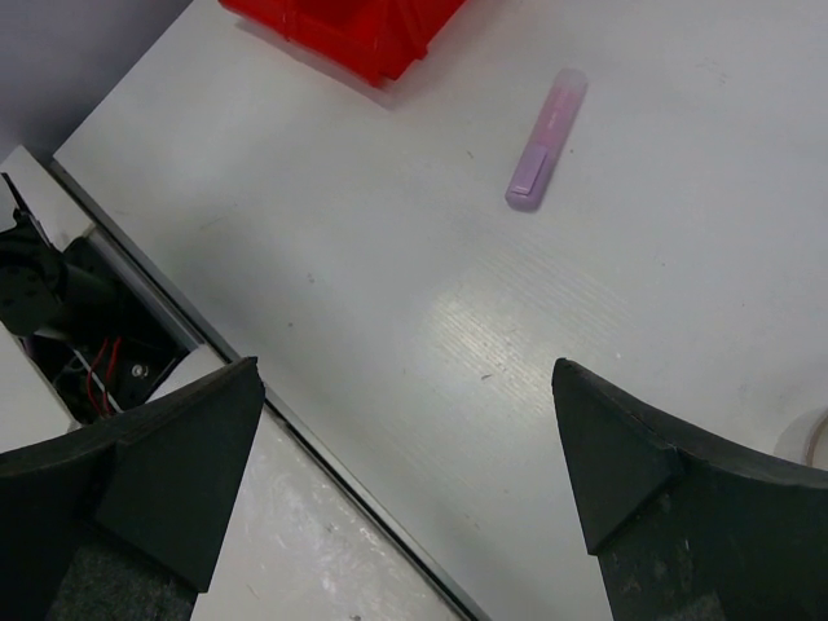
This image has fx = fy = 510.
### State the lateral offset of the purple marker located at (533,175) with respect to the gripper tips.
8.1 centimeters to the right.

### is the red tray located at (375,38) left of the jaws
Yes.

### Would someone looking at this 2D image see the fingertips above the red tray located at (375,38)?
No.

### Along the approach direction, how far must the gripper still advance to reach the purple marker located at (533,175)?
About 22.1 centimeters.

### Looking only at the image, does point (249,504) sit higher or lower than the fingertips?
Lower.

